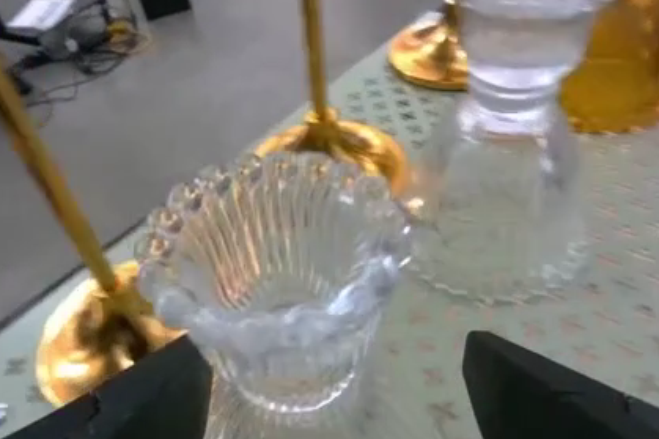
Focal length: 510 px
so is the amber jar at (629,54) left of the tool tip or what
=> no
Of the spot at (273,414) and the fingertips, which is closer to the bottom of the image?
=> The spot at (273,414) is nearer the bottom of the image than the fingertips.
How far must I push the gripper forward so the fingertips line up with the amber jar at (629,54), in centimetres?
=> Roughly 13.0 centimetres ahead of the tips.
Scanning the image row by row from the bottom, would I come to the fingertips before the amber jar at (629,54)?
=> Yes.
